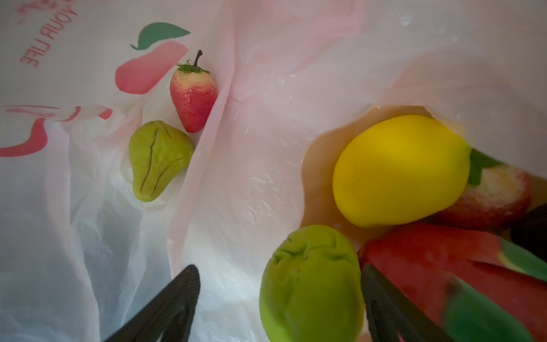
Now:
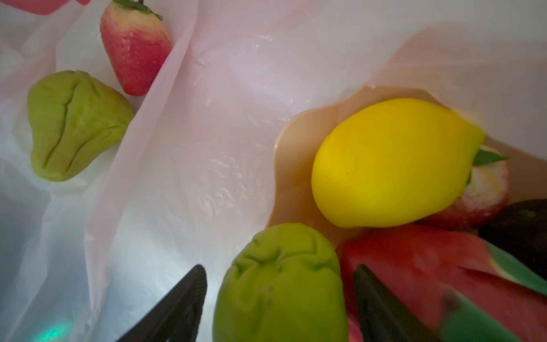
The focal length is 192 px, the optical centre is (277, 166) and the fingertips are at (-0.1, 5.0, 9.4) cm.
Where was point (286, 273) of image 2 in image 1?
[310, 260]
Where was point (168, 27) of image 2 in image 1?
[214, 78]
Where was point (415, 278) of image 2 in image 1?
[425, 269]
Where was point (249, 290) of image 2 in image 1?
[284, 272]
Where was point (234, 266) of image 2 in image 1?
[273, 257]
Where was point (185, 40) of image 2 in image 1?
[227, 86]
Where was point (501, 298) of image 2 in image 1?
[508, 287]
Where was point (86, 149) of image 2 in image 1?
[163, 176]
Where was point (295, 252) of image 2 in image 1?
[317, 246]
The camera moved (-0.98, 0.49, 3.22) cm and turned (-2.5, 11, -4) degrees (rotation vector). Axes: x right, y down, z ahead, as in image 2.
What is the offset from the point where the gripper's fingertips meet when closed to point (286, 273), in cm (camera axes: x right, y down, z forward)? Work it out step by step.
In image 1: (310, 260)
Lens distortion: small, but non-square pixels can throw off triangulation
Depth by eye ≈ 7.9 cm
Right of the camera ≈ 0.4 cm
Down from the camera ≈ 4.1 cm
Offset = (right, down, depth) − fingertips = (0.4, 4.1, 7.9) − (-0.1, 5.0, 9.4) = (0.5, -0.9, -1.5) cm
If I closed now, would that point be between the fingertips? maybe
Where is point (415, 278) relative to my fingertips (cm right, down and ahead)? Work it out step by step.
In image 1: (425, 269)
Lens distortion: small
Corrected for the turn = (425, 269) rotated by (2.5, -11, 4) degrees = (365, 255)
Disparity in x = 365 − 415 = -50 px
Pixels from centre = 365 − 277 = 88 px
Depth = (focal length × move right − pixels from centre × move ahead) ÷ disparity = (192 × (-0.98) − 88 × 3.22) ÷ (-50) = (-188.16 − 283.36) ÷ (-50) = -471.52 ÷ (-50) = 9.4 cm
Right of the camera ≈ 6.8 cm
Down from the camera ≈ 5.1 cm
Offset = (right, down, depth) − fingertips = (6.8, 5.1, 9.4) − (-0.1, 5.0, 9.4) = (6.9, 0.1, 0.0) cm
If I closed now, would that point be between the fingertips? no
